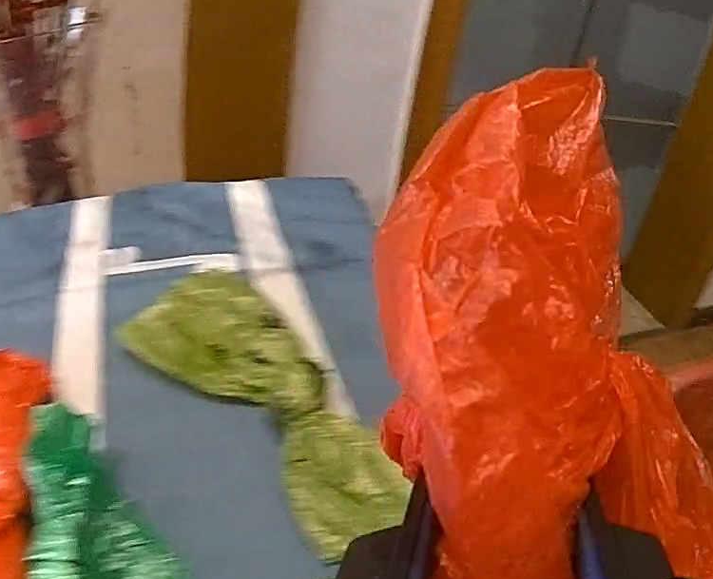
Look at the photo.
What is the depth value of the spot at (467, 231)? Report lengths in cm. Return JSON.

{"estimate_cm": 9.5}

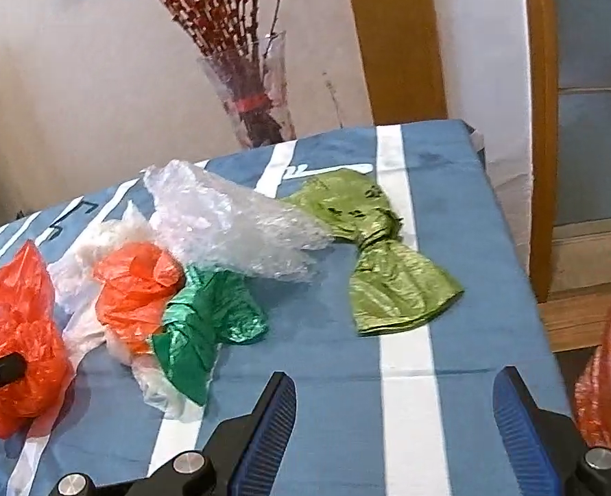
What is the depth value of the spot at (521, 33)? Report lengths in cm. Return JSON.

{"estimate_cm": 71.1}

